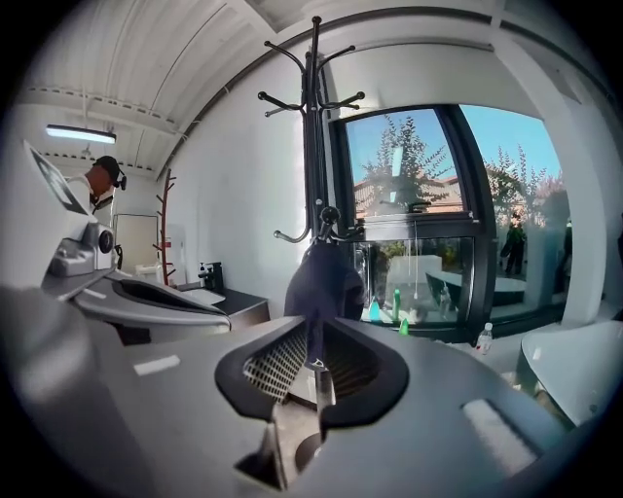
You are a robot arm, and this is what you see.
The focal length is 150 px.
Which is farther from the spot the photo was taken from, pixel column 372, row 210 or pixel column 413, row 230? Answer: pixel column 372, row 210
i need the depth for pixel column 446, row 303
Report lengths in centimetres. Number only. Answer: 64.7
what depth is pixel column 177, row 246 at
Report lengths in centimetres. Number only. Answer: 126.3
